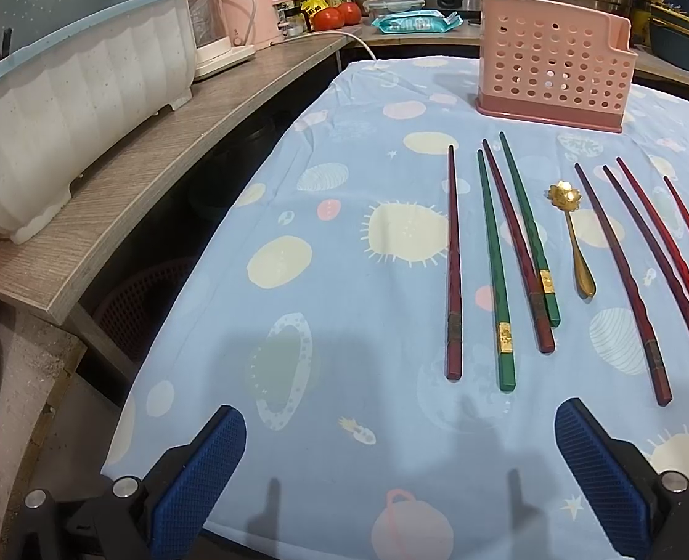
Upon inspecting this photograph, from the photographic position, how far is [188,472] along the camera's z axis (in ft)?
0.259

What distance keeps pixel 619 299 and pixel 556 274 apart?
0.046m

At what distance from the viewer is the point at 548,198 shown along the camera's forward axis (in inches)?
10.67

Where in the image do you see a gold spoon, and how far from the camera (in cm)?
[574,239], 23.5 cm

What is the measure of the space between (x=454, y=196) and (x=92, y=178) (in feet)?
1.287

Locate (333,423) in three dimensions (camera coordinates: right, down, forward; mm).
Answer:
(-7, 71, 179)

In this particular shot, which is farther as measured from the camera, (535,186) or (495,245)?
(535,186)

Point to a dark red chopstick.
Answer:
[453,263]

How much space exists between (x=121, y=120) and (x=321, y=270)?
0.338 metres

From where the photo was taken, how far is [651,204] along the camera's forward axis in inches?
9.59

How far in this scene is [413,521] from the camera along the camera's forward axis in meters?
0.138

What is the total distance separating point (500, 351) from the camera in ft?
0.615

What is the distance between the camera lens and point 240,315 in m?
0.239

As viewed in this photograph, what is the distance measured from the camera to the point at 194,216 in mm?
741

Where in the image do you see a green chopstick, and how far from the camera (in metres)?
(495, 276), 0.223 metres

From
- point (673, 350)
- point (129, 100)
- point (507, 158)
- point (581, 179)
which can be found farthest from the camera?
point (129, 100)

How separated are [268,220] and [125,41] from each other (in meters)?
0.305

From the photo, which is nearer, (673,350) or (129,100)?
(673,350)

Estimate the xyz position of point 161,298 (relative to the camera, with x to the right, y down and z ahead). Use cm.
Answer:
(-31.8, 2.9, 60.1)

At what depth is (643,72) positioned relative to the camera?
541 millimetres
